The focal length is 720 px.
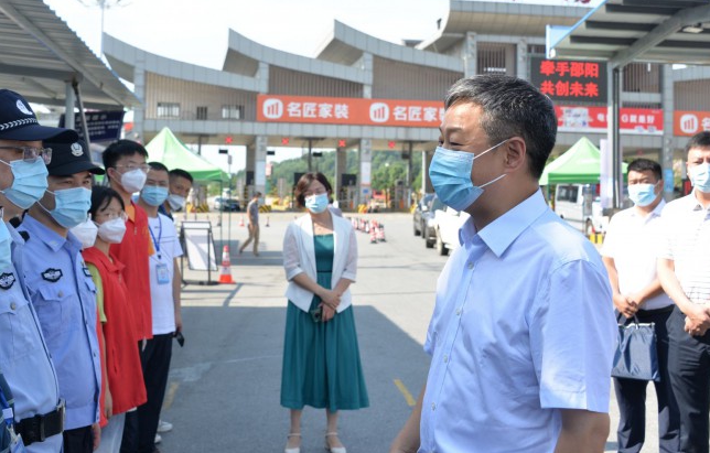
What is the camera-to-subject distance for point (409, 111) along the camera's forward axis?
1819 inches

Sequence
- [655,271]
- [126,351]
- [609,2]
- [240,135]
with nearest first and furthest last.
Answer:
[126,351]
[655,271]
[609,2]
[240,135]

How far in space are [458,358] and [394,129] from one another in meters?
44.9

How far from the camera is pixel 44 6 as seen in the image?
559 centimetres

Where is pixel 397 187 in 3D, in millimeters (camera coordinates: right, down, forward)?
(3015, -2754, 51436)

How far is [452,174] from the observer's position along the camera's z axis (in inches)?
86.2

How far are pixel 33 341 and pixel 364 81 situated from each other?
4503 cm

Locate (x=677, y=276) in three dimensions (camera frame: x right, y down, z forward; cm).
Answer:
(193, 30, 440)

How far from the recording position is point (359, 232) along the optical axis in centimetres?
3170

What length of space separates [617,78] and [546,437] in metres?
12.2

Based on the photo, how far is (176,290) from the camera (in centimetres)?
541

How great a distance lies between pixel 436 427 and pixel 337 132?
4368 cm

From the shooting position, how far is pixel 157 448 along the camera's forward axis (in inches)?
199

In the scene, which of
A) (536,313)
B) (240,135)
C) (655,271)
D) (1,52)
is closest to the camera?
(536,313)

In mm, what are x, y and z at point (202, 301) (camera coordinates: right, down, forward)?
(-2620, 1285, 12347)

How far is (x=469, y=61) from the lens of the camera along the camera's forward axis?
46665 mm

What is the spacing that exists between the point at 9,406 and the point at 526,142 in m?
1.67

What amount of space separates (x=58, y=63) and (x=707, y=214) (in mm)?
6449

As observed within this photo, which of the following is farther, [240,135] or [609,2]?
[240,135]

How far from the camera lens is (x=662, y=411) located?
4.78 m

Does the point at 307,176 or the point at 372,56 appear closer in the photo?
the point at 307,176

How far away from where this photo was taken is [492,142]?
2.11m

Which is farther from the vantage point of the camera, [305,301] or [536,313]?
[305,301]
